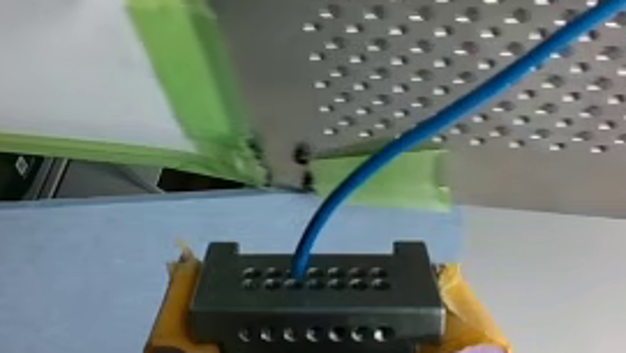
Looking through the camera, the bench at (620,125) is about 0.35 metres away.
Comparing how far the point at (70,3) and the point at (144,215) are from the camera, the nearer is the point at (70,3).
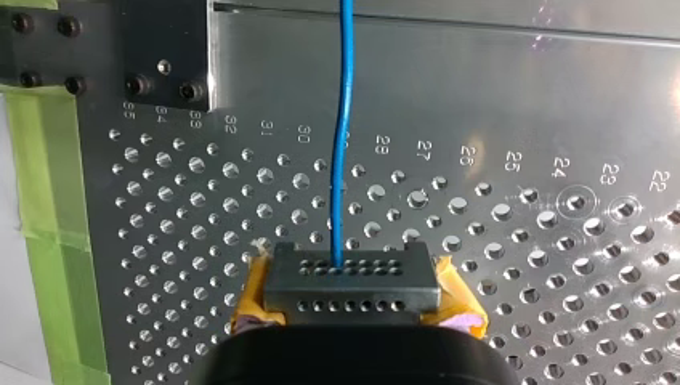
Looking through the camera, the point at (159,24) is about 0.24 metres away.
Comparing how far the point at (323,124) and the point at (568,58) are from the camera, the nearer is the point at (568,58).
